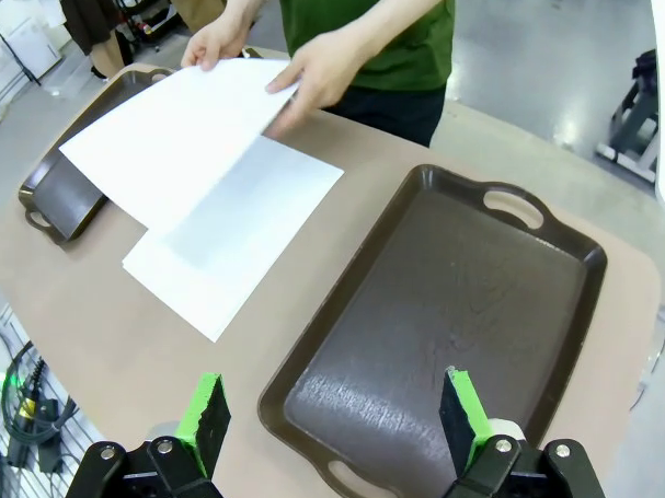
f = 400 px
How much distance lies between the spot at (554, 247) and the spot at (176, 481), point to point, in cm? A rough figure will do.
Somewhere around 49 centimetres.
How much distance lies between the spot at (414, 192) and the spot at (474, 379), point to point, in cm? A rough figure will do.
Somewhere around 25 centimetres.
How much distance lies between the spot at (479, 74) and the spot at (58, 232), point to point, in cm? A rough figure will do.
Somewhere around 198 centimetres.
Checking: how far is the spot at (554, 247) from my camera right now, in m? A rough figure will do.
That's 0.45 metres.
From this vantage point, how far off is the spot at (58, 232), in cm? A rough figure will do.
I'd estimate 59 centimetres.
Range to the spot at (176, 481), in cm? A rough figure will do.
The camera is 8 centimetres from the spot at (176, 481).
